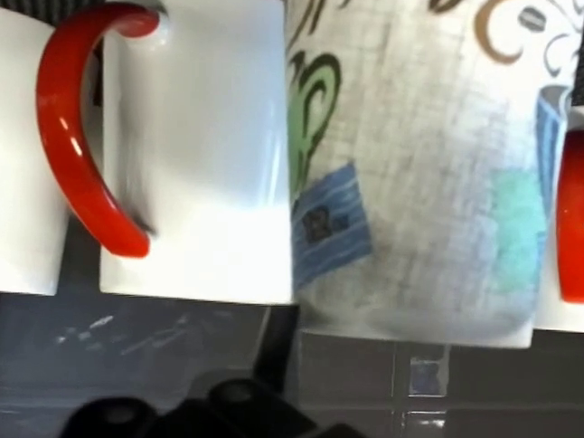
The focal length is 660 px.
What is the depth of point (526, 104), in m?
0.14
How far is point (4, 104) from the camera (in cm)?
26.2
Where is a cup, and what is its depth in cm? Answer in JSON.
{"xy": [429, 140], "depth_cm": 13.8}
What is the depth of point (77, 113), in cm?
19.2
